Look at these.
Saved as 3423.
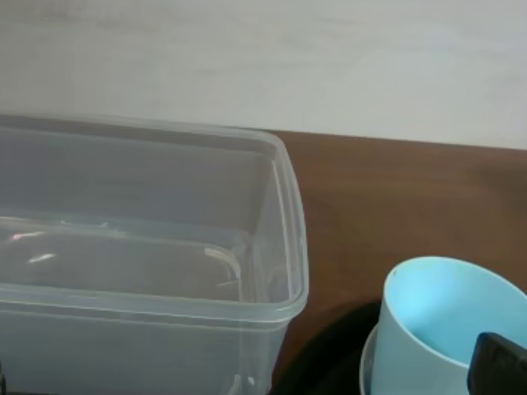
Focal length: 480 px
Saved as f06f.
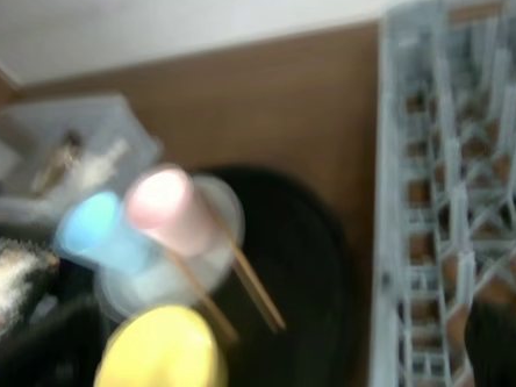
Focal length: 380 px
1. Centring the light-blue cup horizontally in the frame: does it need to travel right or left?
right
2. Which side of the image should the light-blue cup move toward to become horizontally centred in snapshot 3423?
left
